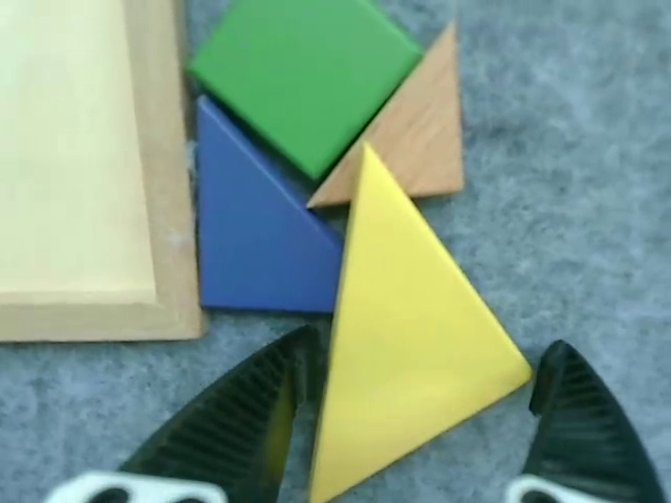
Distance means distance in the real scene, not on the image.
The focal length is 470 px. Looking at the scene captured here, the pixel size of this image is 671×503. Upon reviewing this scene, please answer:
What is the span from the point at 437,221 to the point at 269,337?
0.171 ft

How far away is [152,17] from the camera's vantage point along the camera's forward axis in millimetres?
103

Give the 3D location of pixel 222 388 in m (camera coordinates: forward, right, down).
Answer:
(0.097, -0.026, 0.028)

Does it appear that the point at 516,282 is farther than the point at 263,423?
Yes

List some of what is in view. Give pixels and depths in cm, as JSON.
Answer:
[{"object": "dark blue triangle", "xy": [257, 241], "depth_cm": 11.1}, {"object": "tan triangle", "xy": [414, 137], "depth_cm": 10.2}, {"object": "yellow triangle", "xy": [404, 326], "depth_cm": 10.6}, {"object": "green square", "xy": [305, 73], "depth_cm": 10.0}]

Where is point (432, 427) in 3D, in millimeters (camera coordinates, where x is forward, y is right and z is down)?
(113, 20, 42)

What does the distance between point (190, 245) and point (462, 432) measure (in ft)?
0.282

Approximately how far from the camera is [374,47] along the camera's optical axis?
0.321 ft

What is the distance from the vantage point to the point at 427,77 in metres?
0.099

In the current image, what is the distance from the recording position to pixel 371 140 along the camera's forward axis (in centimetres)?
10.3

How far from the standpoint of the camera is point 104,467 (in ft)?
0.440

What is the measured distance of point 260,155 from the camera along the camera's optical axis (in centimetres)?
10.9

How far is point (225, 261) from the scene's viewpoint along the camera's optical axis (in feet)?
0.369

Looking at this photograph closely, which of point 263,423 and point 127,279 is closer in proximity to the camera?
point 263,423

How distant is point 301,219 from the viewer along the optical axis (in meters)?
0.109

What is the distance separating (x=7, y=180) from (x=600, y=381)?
0.141m

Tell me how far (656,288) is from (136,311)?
0.420ft
